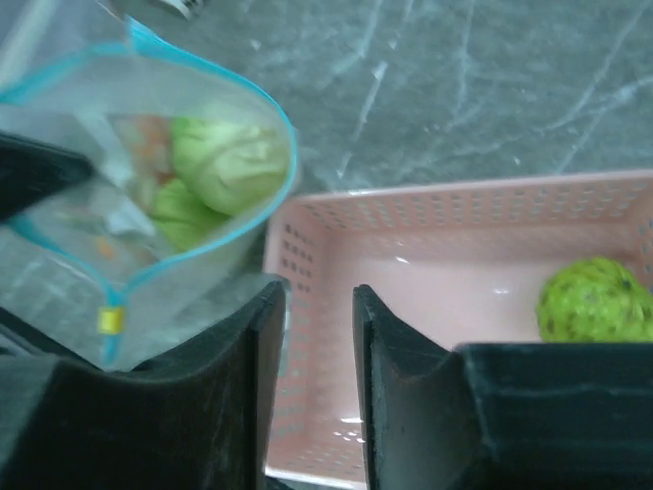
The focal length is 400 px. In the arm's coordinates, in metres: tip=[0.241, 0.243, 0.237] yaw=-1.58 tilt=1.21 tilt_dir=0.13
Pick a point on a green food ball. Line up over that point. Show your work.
Green food ball: at (593, 301)
Going straight down, the gripper lands at: (414, 334)
Error right in the picture ≈ 0.126 m
Error up in the picture ≈ 0.013 m
Picture right, in the arm's axes = (cos(yaw), sin(yaw)) = (cos(-1.58), sin(-1.58)) = (-0.009, -1.000)
Picture up, in the arm's axes = (-sin(yaw), cos(yaw)) = (1.000, -0.009)
Move = error right × picture right + error up × picture up = 0.126 × (-0.009, -1.000) + 0.013 × (1.000, -0.009) = (0.012, -0.126) m
Target = tip + move = (0.241, 0.243) + (0.012, -0.126) = (0.253, 0.117) m
Distance to move = √(0.012² + (-0.126)²) = 0.127 m
Lined up before the move (within 0.02 m)? 0.127 ≥ 0.02, so no
